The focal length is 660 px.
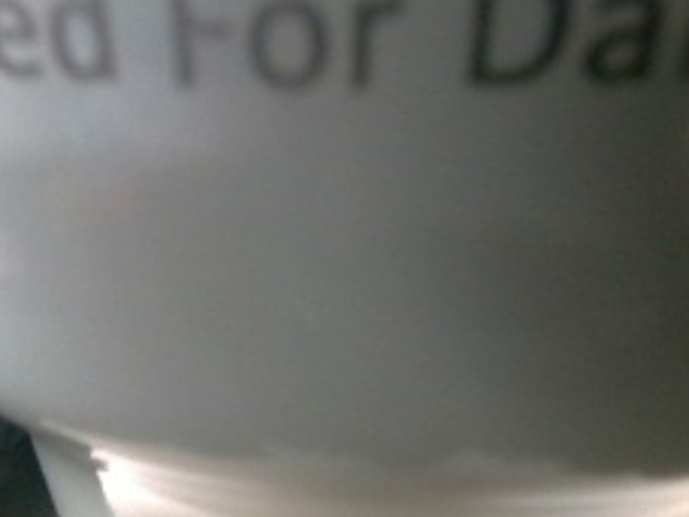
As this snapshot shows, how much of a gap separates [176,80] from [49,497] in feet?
0.209

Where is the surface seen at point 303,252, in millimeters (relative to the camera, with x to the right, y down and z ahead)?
(-2, 0, 38)

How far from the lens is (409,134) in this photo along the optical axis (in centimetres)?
3.5

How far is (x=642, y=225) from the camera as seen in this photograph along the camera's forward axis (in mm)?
37

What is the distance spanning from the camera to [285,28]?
3.3 cm

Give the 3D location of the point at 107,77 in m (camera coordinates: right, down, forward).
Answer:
(-0.013, -0.010, 0.035)

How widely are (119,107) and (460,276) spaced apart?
0.83 inches

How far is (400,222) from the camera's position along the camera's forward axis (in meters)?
0.036

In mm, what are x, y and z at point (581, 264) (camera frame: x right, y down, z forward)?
(13, 0, 38)

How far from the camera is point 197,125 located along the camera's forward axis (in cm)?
3.5

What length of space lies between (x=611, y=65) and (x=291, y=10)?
0.053 feet

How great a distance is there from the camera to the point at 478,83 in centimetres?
3.4

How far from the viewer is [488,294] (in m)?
0.038

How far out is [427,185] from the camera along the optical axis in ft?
0.117

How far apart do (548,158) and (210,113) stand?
1.8 cm

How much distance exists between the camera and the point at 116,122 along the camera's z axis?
3.6cm
